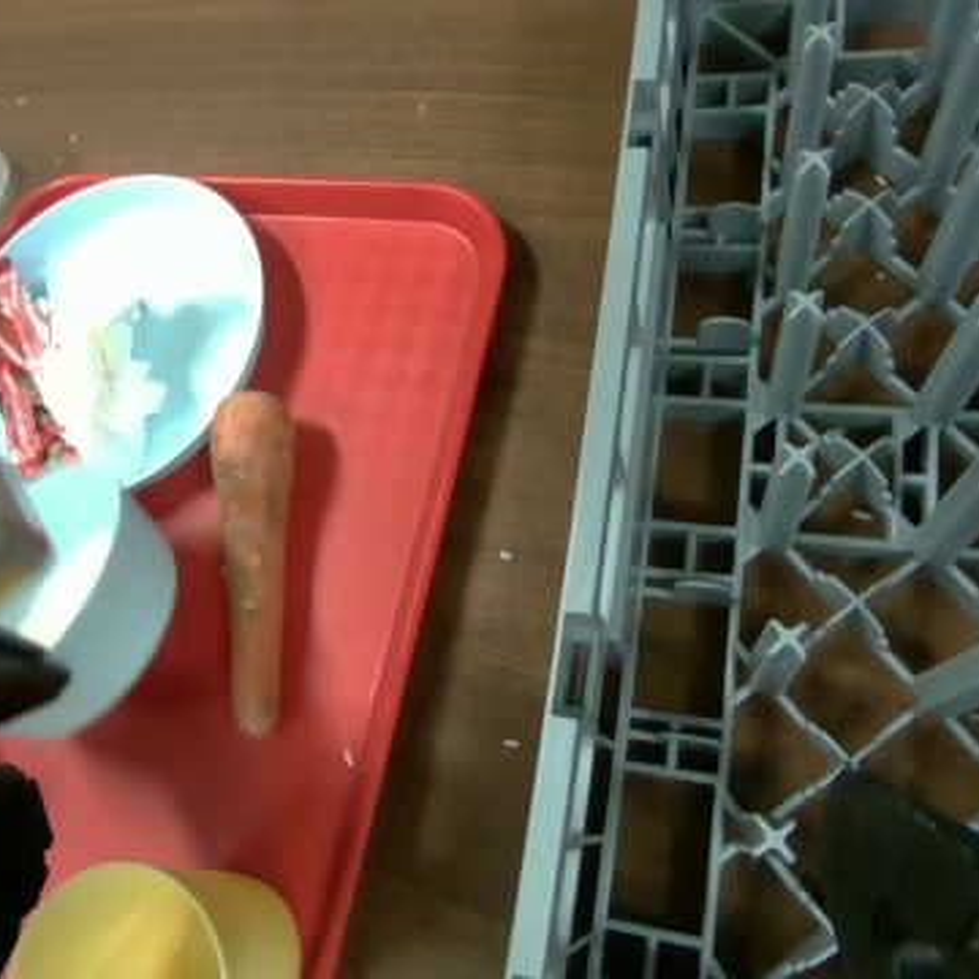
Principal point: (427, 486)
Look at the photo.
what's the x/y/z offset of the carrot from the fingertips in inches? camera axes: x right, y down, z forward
[-2.9, -2.4, 11.1]

